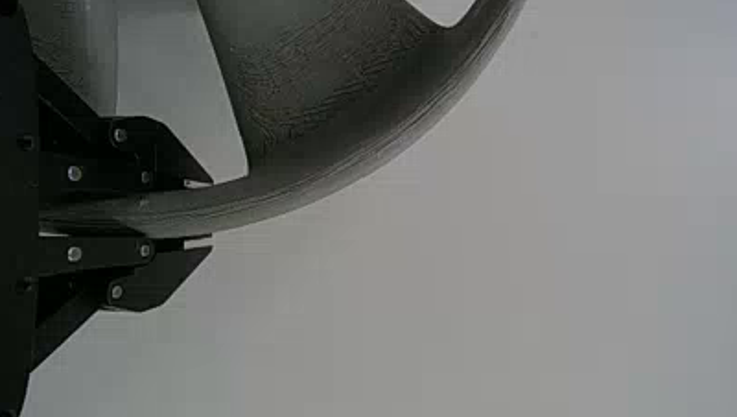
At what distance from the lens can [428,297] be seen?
0.251m

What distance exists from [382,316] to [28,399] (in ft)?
0.665

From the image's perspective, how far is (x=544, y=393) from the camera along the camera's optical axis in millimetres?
264

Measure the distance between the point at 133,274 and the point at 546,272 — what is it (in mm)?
239

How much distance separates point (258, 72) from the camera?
13.3 cm

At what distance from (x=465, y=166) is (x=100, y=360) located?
0.243 meters

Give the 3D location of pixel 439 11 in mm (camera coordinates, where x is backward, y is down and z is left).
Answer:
(-248, -123, -44)

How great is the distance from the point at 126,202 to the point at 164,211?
1.1 cm

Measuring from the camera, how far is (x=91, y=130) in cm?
10.8

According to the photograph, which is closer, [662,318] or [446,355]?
[446,355]

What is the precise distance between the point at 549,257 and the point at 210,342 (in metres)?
0.221

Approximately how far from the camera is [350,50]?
13.5cm

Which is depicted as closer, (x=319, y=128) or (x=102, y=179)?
(x=102, y=179)

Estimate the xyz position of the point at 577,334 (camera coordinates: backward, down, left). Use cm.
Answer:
(-26.7, 8.6, -14.3)

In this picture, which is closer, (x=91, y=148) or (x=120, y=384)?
(x=91, y=148)

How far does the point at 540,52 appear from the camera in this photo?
0.259 metres

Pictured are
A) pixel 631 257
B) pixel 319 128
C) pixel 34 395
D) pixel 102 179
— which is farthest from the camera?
pixel 631 257

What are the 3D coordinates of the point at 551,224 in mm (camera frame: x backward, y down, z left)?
(-263, 10, -122)

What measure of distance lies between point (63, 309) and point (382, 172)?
175 millimetres

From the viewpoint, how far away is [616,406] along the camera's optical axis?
0.894 ft

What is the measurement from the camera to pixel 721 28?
27.9 centimetres

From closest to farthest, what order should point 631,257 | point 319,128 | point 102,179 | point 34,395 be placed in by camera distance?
point 102,179 < point 319,128 < point 34,395 < point 631,257

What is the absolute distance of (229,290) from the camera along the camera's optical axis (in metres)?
0.234
